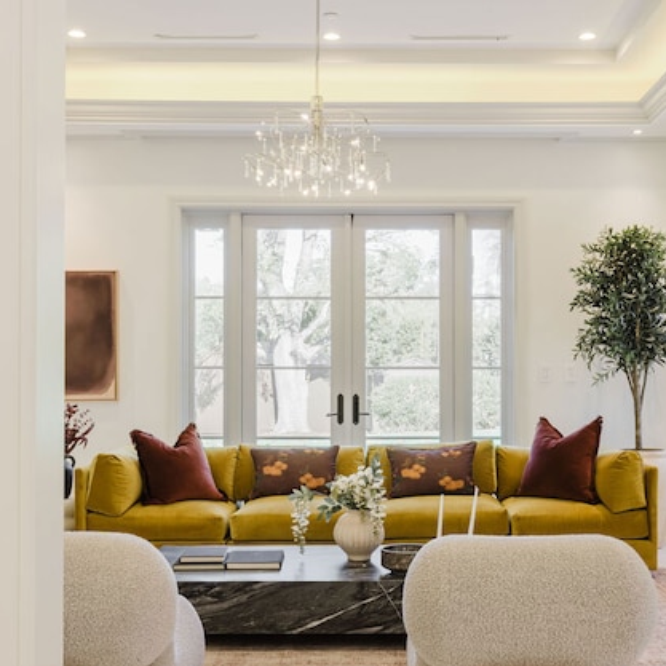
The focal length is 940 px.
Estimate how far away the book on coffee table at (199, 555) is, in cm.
381.2
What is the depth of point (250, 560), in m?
3.761
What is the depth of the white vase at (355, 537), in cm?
381.2
